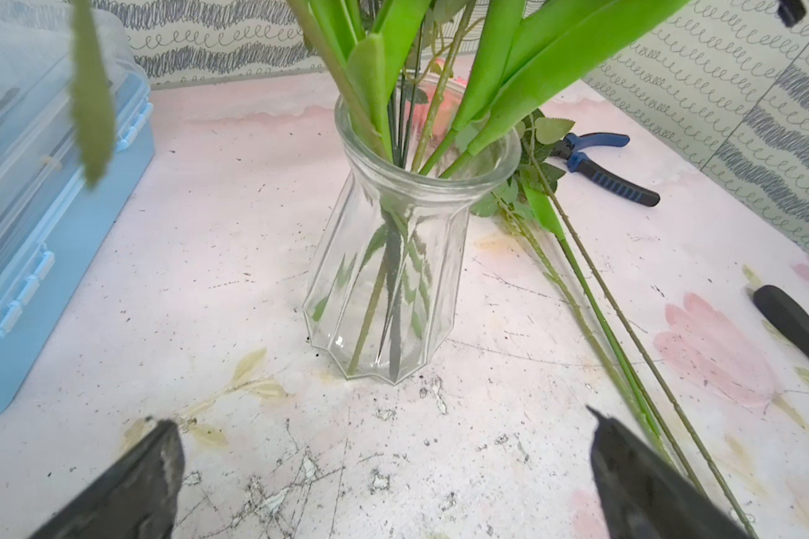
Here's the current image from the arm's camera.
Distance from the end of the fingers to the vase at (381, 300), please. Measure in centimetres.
My estimate: 15.4cm.
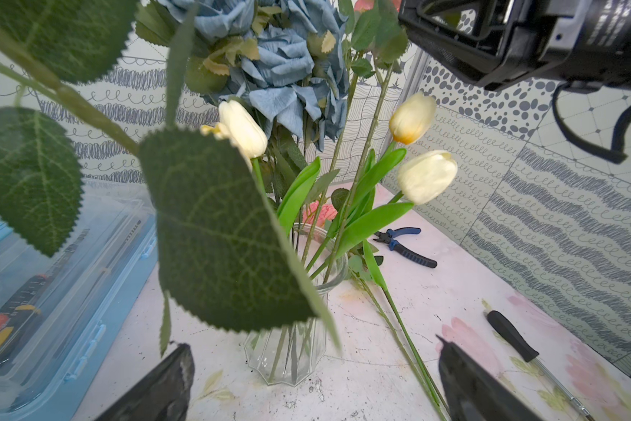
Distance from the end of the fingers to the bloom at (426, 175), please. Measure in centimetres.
My estimate: 14.9cm.
